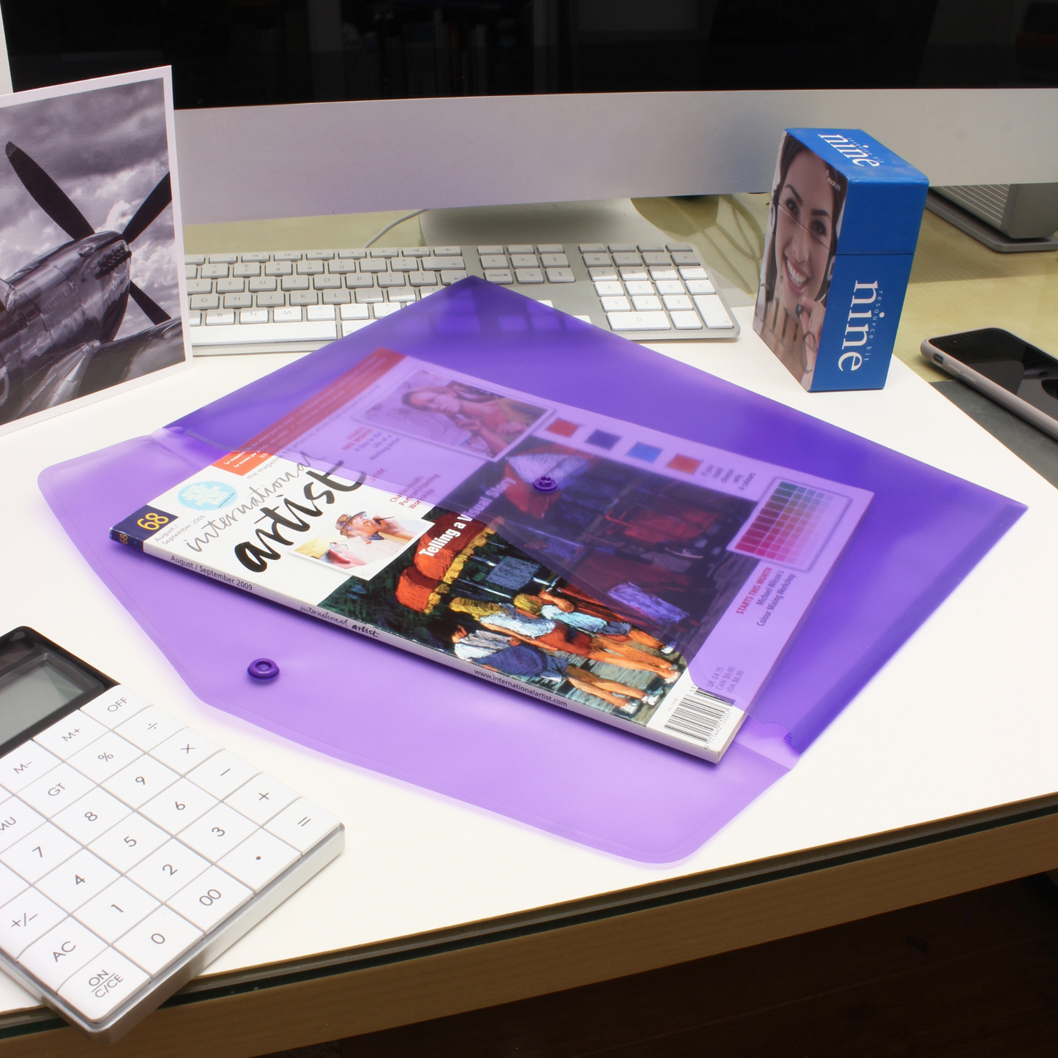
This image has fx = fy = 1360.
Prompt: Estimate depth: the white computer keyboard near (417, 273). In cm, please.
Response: 72.4

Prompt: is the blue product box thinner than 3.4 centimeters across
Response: No

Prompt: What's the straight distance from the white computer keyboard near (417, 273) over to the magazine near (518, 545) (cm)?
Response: 24.8

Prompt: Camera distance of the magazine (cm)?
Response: 52.9

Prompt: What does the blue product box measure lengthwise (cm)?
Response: 12.3

